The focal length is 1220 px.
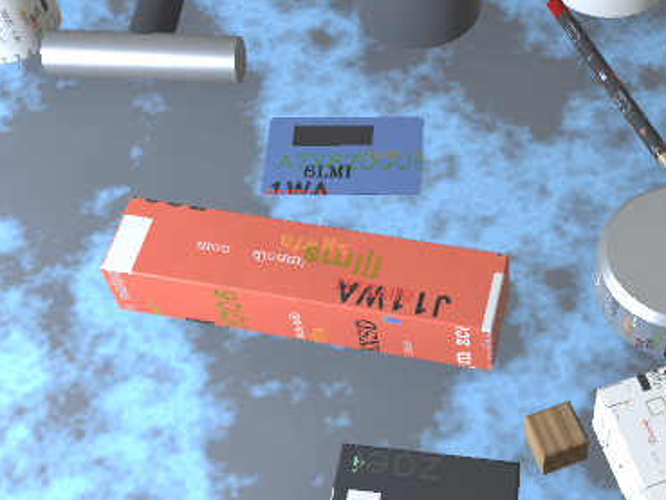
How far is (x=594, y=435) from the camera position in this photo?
0.562m

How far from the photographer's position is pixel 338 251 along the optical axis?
1.942ft

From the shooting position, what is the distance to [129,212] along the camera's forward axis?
2.035 ft

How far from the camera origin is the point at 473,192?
651 mm

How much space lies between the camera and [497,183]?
652mm

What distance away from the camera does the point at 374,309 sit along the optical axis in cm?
57.1

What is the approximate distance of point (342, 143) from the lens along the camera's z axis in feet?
2.228
